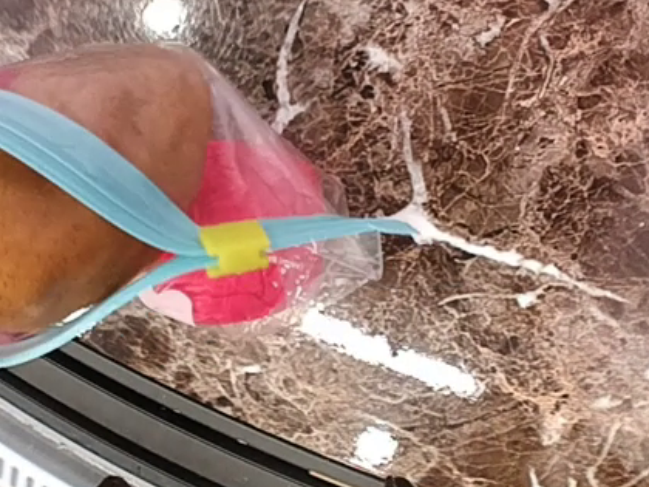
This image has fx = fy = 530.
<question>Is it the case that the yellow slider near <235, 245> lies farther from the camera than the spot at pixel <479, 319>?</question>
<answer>No</answer>
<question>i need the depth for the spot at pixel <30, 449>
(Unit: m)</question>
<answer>The depth is 0.247m.</answer>
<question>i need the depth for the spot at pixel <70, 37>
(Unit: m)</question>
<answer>Around 0.211m.</answer>
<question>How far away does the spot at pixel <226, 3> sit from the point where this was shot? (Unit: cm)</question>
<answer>Depth: 20.3cm.</answer>
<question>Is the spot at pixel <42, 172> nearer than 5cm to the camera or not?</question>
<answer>No</answer>
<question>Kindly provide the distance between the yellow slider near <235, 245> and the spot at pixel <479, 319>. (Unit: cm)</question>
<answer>Around 13.3cm, point to point.</answer>
